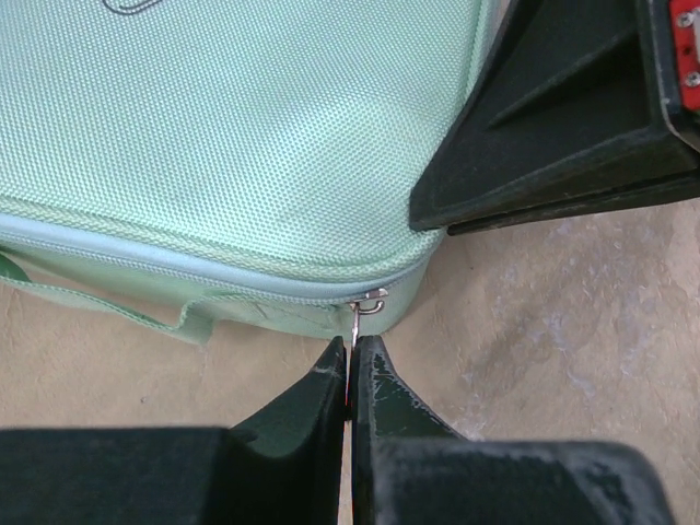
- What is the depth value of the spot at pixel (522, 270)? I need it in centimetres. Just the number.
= 23.2
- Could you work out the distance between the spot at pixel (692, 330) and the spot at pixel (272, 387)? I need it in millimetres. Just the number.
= 204
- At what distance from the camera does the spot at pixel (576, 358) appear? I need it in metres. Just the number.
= 0.215
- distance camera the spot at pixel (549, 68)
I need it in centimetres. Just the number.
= 10.5
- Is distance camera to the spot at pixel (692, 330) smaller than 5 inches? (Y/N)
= N
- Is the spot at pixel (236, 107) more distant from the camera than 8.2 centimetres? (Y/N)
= Y
